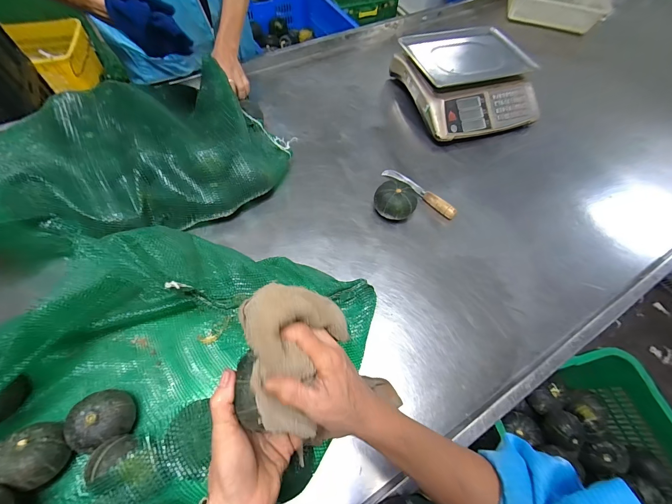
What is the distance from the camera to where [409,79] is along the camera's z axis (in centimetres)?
85.1

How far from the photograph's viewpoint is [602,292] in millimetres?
626

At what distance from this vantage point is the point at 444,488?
0.278 metres

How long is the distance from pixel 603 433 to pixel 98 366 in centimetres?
105.6

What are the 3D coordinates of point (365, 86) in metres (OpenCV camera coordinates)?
(0.088, -0.498, 0.912)

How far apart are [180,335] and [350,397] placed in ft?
1.296

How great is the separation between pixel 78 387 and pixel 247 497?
423 mm

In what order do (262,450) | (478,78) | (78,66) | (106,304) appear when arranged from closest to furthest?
1. (262,450)
2. (106,304)
3. (478,78)
4. (78,66)

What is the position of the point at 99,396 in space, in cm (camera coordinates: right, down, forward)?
(-35.8, 21.9, 45.9)

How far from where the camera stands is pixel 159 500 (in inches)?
14.24

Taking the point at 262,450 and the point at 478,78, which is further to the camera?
the point at 478,78

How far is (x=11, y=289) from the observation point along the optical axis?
60.5 centimetres

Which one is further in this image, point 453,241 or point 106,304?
point 453,241

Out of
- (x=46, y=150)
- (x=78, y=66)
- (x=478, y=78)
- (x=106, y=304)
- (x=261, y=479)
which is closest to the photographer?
(x=261, y=479)

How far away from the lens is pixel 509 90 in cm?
83.0

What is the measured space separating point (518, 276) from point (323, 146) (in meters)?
0.561

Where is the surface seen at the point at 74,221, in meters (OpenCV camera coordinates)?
(-0.474, -0.056, 0.551)

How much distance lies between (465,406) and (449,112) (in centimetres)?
69.3

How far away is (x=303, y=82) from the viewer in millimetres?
935

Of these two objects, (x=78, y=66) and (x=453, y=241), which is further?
(x=78, y=66)

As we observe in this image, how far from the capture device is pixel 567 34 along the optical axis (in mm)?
1145

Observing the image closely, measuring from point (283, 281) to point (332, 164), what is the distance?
379 mm

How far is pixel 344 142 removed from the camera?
822 mm
